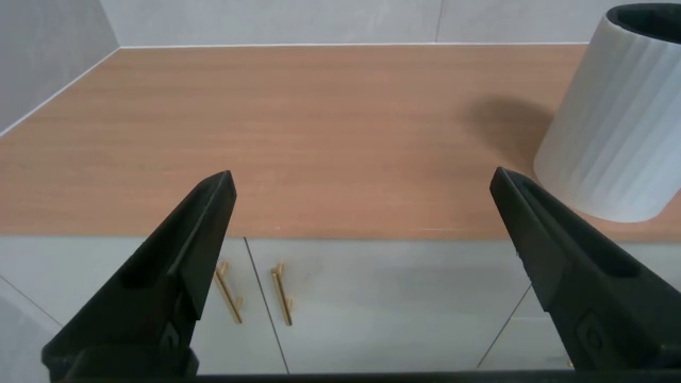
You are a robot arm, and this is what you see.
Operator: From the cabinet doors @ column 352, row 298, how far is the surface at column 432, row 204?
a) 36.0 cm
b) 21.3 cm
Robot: b)
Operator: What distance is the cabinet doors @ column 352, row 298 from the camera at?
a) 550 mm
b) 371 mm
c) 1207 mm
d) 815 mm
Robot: a)
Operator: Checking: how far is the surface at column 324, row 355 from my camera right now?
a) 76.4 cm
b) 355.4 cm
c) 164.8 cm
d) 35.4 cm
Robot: a)
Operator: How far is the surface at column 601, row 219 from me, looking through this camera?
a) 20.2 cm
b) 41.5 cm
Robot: b)
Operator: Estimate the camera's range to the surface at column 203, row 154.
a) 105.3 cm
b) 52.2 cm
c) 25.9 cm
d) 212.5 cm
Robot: b)
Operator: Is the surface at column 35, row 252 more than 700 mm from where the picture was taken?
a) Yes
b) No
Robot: b)
